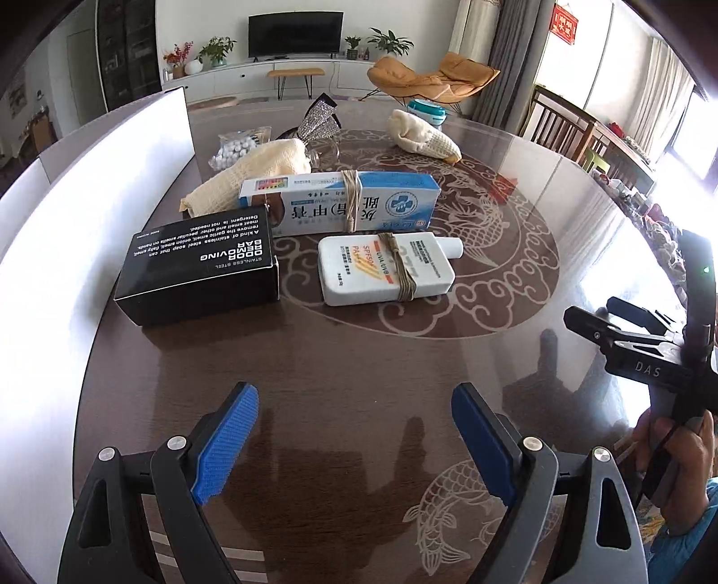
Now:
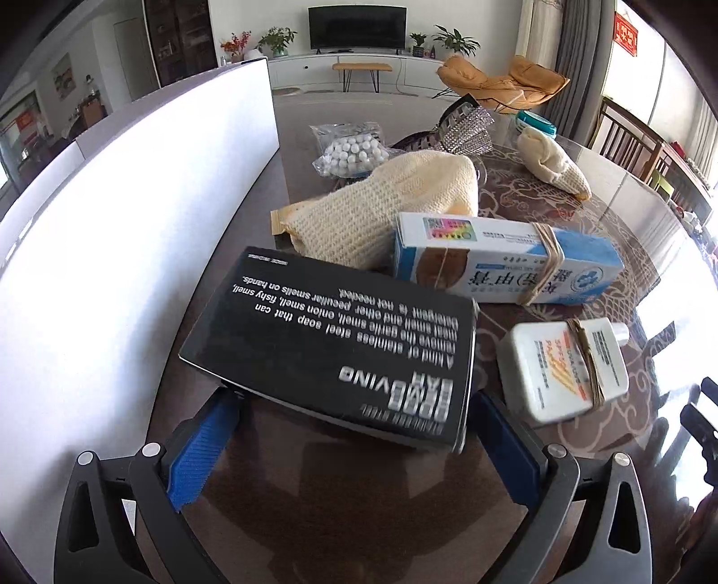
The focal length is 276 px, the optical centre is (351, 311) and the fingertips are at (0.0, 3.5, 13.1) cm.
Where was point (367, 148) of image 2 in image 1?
[246, 147]
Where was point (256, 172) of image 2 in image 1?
[174, 175]
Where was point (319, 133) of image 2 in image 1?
[223, 140]
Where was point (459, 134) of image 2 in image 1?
[310, 124]
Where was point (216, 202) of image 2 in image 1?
[142, 198]
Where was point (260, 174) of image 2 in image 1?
[178, 175]
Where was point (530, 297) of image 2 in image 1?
[350, 224]
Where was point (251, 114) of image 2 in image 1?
[170, 133]
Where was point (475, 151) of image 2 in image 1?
[323, 135]
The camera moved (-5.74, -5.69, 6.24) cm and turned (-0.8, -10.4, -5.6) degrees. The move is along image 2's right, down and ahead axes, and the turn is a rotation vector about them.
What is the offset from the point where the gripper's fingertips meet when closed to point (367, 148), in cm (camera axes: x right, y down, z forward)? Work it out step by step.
In image 1: (246, 147)
Lens distortion: too large to triangulate
Depth by eye ≈ 17.1 cm
Right of the camera ≈ 1.1 cm
Down from the camera ≈ -11.5 cm
From the fingertips = (right, down, depth) − fingertips = (1.1, -11.5, 17.1) − (0.0, 3.5, 13.1) = (1.1, -15.0, 4.0) cm
Would closing now pinch that exact spot? no
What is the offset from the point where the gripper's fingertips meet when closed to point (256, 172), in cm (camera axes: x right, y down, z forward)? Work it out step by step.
In image 1: (174, 175)
Lens distortion: too large to triangulate
Depth by eye ≈ 20.1 cm
Right of the camera ≈ -8.0 cm
Down from the camera ≈ -11.7 cm
From the fingertips = (right, down, depth) − fingertips = (-8.0, -11.7, 20.1) − (0.0, 3.5, 13.1) = (-8.0, -15.2, 7.0) cm
Would closing now pinch that exact spot? no
